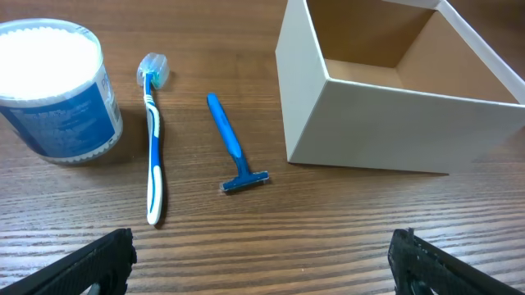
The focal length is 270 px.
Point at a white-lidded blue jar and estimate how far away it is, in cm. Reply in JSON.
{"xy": [59, 107], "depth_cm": 17.3}
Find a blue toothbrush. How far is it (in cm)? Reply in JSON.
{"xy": [153, 69], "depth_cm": 27.6}
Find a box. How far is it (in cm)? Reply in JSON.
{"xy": [404, 94], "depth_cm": 19.8}
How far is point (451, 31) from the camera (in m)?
0.30
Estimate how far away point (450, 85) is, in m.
0.30
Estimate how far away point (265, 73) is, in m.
0.34
